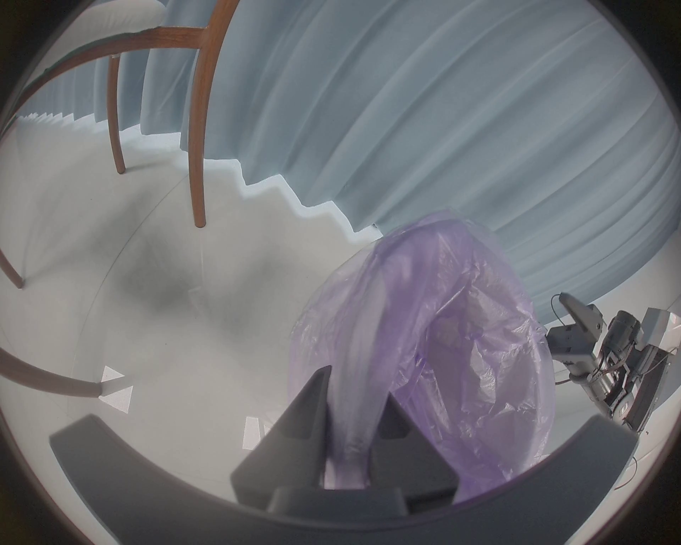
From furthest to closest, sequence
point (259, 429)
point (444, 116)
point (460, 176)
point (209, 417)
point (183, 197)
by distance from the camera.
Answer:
point (460, 176)
point (183, 197)
point (444, 116)
point (259, 429)
point (209, 417)

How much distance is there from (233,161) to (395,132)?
0.526m

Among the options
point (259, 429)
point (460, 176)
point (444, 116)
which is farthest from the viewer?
point (460, 176)

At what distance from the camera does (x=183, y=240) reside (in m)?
0.343

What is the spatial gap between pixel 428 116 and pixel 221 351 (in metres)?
0.721

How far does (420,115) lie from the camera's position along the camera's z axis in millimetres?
363

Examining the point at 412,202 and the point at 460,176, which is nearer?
the point at 460,176

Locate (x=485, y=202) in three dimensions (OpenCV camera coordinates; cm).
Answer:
(53.9, -26.2, 53.9)

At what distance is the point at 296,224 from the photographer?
0.551m

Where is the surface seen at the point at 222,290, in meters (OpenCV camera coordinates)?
(-0.251, 0.036, 0.355)

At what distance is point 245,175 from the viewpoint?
1.516 ft

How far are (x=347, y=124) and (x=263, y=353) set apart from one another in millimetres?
558

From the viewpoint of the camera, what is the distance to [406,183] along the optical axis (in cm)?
45.9

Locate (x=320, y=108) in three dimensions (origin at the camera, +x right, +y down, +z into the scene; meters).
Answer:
(-0.052, -0.446, 0.390)

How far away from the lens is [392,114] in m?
0.372

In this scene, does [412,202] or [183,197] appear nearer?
[183,197]

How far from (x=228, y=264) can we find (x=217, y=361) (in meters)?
0.213

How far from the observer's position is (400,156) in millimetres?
445

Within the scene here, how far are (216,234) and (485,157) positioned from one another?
30.03 inches

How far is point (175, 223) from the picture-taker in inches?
13.55

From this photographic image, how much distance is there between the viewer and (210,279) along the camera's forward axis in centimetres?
34.8

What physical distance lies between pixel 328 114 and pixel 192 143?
1.128ft
